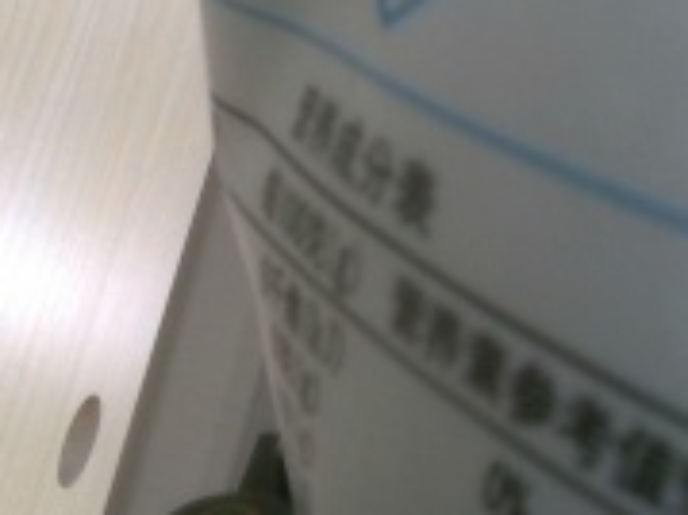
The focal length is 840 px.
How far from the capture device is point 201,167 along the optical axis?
547 mm

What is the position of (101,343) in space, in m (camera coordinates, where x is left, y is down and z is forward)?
(0.121, 0.044, 0.432)

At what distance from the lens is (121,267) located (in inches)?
17.22

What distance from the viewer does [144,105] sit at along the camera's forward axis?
42.1cm

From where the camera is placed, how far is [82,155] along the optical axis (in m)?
0.362

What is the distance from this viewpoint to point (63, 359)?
38.7 cm

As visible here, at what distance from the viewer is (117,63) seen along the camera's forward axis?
0.378 metres

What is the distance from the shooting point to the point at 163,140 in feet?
1.518

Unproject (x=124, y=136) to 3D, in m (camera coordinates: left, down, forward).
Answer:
(0.100, -0.055, 0.403)

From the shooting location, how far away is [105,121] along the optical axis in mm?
379

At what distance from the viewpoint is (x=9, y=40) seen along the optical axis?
28.2 centimetres
